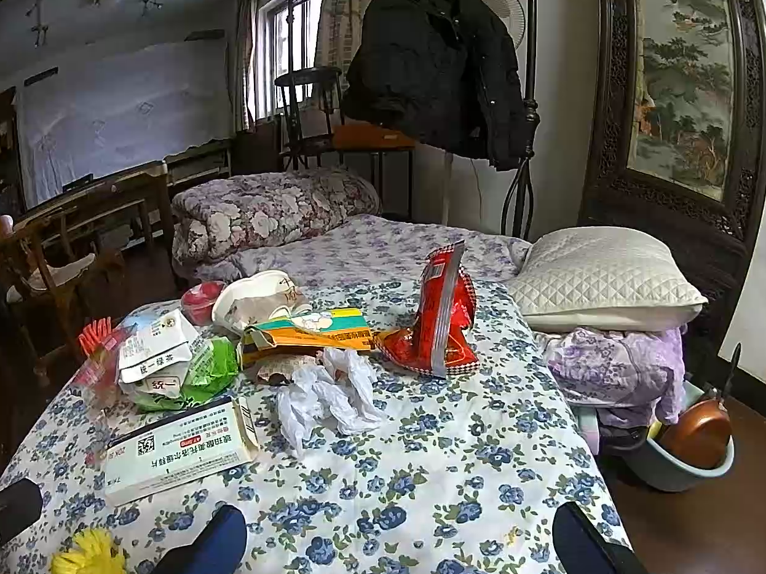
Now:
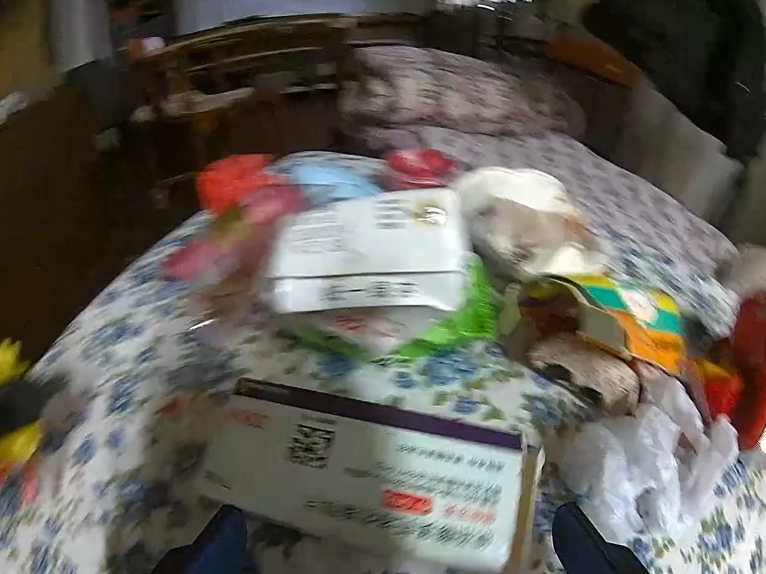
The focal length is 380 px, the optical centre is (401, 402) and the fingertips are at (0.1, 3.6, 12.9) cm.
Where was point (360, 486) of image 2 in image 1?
[170, 446]
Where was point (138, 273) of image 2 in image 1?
[53, 408]
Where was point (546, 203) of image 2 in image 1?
[273, 289]
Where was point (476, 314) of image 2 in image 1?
[227, 365]
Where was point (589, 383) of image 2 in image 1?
[290, 374]
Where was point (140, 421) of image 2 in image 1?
[73, 475]
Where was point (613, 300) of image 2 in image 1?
[278, 325]
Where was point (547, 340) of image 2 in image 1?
[264, 363]
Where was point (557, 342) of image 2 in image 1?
[269, 361]
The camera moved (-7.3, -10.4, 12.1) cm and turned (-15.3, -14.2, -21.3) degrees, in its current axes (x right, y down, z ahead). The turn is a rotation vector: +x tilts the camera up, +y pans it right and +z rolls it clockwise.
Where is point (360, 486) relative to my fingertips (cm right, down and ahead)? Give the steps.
Same point in image 1: (170, 446)
Lens distortion: large, but it mostly cancels out here
Without the rotation = (170, 446) rotated by (15.3, 14.2, 21.3) degrees = (296, 282)
Disparity in y = 282 - 486 = -204 px
Pixels from centre = 282 - 402 = -120 px
Depth = (focal length * move down - pixels from centre * move ahead) / disparity = (380 * (-10.4) - (-120) * 12.1) / (-204) = (-3952 - (-1452)) / (-204) = -2500 / (-204) = 12.3 cm
Right of the camera = (x - centre x) * depth / focal length = (360 - 401) * 12.3 / 380 = -1.3 cm
Down from the camera = (y - centre y) * depth / focal length = (486 - 402) * 12.3 / 380 = 2.7 cm
From the fingertips = (right, down, depth) - fingertips = (-1.3, 2.7, 12.3) - (0.1, 3.6, 12.9) = (-1.4, -0.9, -0.6) cm
Between the fingers? yes
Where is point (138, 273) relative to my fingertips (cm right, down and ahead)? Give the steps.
Same point in image 1: (53, 408)
Lens distortion: too large to triangulate
Estimated depth: about 20.6 cm
Right of the camera: about -18.4 cm
Down from the camera: about -9.0 cm
From the fingertips = (right, down, depth) - fingertips = (-18.4, -9.0, 20.6) - (0.1, 3.6, 12.9) = (-18.5, -12.6, 7.7) cm
Between the fingers? no
